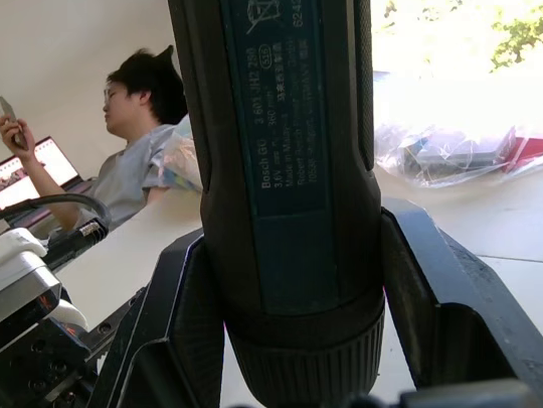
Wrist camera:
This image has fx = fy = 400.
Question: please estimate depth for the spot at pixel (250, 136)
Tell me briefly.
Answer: The spot at pixel (250, 136) sits 65 mm from the camera.

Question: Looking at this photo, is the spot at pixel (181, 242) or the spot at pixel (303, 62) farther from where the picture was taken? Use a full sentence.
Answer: Between the spot at pixel (181, 242) and the spot at pixel (303, 62), the object deeper in the scene is the spot at pixel (181, 242).

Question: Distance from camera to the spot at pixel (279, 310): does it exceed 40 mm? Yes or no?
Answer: yes

